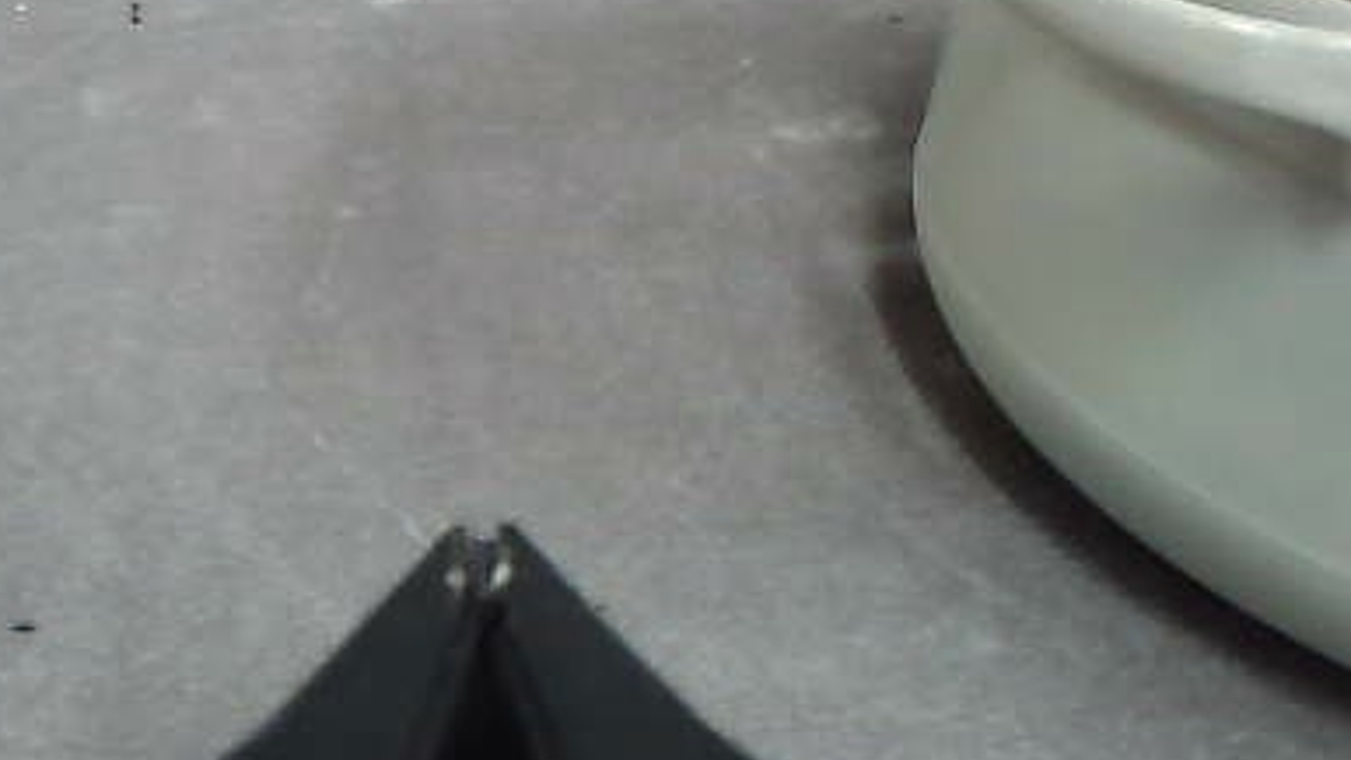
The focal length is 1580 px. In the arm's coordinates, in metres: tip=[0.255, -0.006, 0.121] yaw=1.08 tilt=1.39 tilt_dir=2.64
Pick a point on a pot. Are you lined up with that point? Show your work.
Pot: pixel (1265, 260)
Going straight down, the gripper lands: below the image
Error right in the image ≈ 0.117 m
Error up in the image ≈ 0.101 m
Image right, in the arm's axes = (cos(yaw), sin(yaw)) = (cos(1.08), sin(1.08)) = (0.471, 0.882)
Image up, in the arm's axes = (-sin(yaw), cos(yaw)) = (-0.882, 0.471)
Move = error right · image right + error up · image up = 0.117 · (0.471, 0.882) + 0.101 · (-0.882, 0.471) = (-0.034, 0.151) m
New position = tip + move = (0.255, -0.006) + (-0.034, 0.151) = (0.221, 0.145) m
Length of the move = √((-0.034)² + 0.151²) = 0.155 m
Lined up (within 0.02 m)? 0.155 ≥ 0.02, so no
